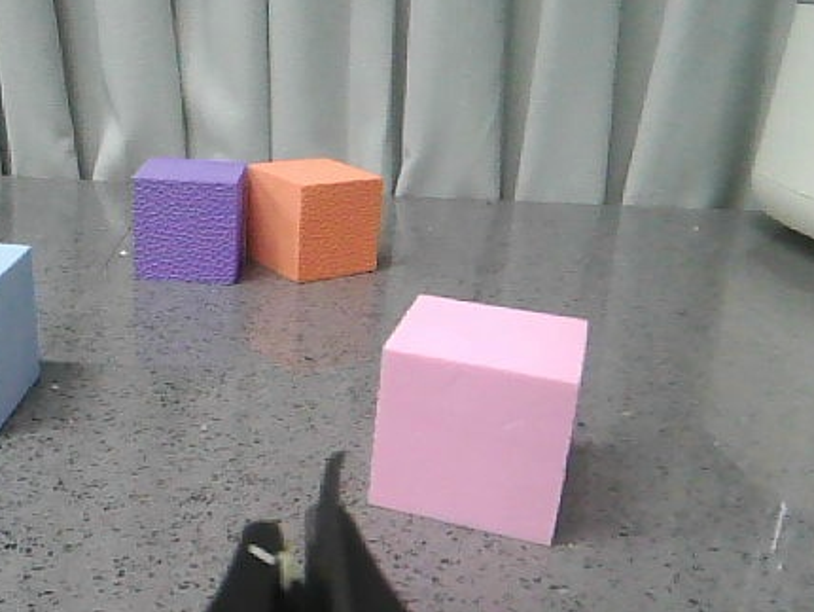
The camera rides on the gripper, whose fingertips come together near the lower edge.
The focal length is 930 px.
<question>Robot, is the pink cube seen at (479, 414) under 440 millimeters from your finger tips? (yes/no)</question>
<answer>yes</answer>
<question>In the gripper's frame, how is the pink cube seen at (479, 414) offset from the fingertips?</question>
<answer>58 millimeters right; 58 millimeters down; 173 millimeters forward</answer>
